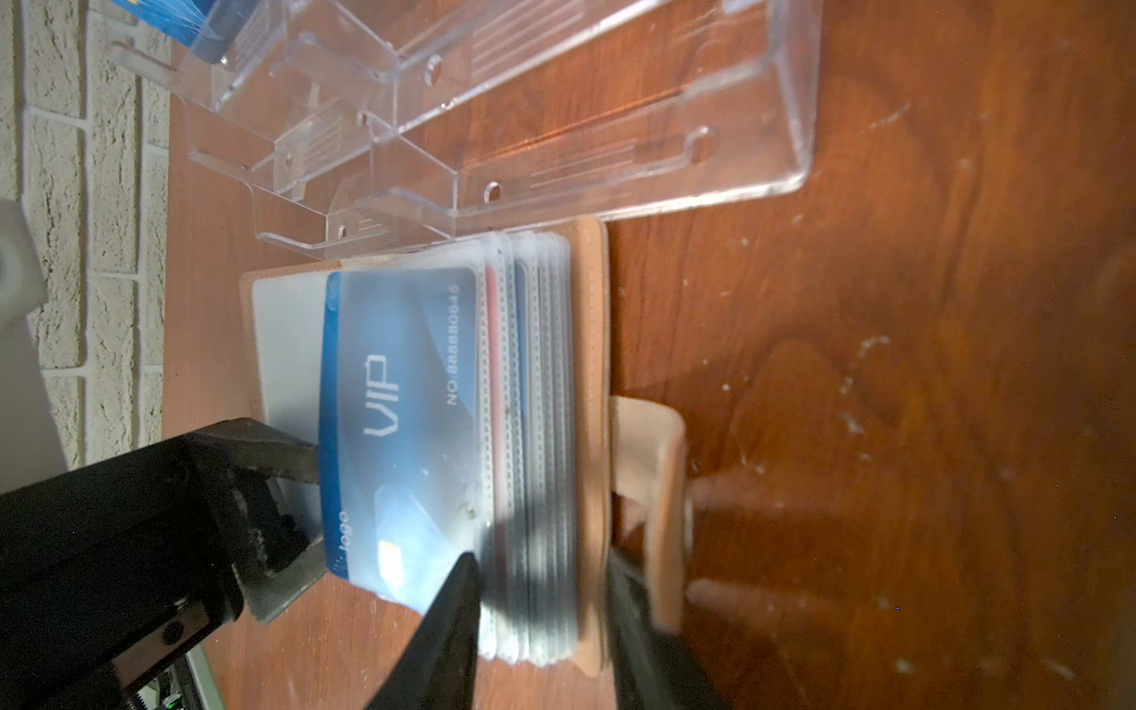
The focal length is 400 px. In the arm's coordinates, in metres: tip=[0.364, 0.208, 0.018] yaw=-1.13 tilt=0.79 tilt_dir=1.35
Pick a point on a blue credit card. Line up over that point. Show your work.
Blue credit card: at (408, 516)
Going straight down, the gripper lands at: (550, 575)
Offset right in the image ≈ -0.028 m
Offset up in the image ≈ 0.012 m
Image right, in the arm's axes = (cos(yaw), sin(yaw)) = (cos(-1.13), sin(-1.13)) = (0.427, -0.904)
Image up, in the arm's axes = (-sin(yaw), cos(yaw)) = (0.904, 0.427)
Move = offset right × image right + offset up × image up = -0.028 × (0.427, -0.904) + 0.012 × (0.904, 0.427) = (-0.001, 0.030) m
New position = tip + move = (0.364, 0.208) + (-0.001, 0.030) = (0.363, 0.238) m
Length of the move = √((-0.001)² + 0.030²) = 0.030 m
Lined up before moving (within 0.02 m)? 0.030 ≥ 0.02, so no
